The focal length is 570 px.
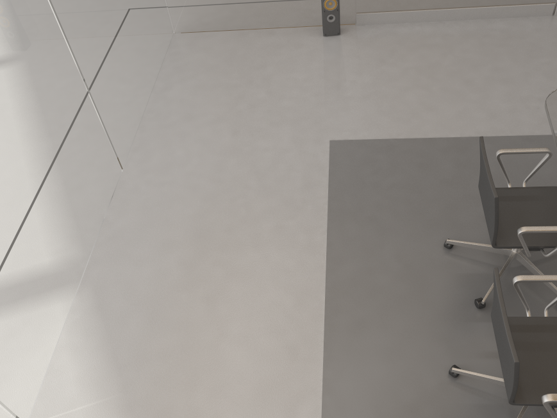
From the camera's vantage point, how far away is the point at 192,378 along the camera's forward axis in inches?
119

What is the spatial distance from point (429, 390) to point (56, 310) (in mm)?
2078

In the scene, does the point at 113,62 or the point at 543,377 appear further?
the point at 113,62

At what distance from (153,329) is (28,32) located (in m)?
1.74

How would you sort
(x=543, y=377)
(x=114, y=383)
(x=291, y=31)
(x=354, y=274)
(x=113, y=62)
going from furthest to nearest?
(x=291, y=31) → (x=113, y=62) → (x=354, y=274) → (x=114, y=383) → (x=543, y=377)

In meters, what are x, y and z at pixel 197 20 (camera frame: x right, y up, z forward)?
(-0.75, 1.76, 5.27)

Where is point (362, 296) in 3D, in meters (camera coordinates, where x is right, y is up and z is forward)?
(0.48, -0.50, 3.24)

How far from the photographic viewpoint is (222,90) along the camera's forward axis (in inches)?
185

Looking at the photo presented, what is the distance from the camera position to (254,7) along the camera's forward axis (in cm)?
513

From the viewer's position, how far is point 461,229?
348 centimetres

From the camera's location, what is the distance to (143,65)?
4.62m

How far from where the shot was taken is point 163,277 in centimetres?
349

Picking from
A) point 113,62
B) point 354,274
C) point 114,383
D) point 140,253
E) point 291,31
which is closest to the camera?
point 114,383

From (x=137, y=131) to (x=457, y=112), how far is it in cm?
246

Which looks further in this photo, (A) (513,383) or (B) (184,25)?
(B) (184,25)

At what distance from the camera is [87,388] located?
10.0ft

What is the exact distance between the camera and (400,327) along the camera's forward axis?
10.1ft

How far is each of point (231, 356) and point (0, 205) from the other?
4.58ft

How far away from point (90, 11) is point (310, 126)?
1712 mm

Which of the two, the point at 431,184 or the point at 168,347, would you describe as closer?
the point at 168,347

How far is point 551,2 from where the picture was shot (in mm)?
4856

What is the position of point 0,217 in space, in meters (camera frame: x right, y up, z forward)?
(-1.33, -0.04, 2.74)

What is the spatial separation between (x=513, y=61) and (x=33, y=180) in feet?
12.1
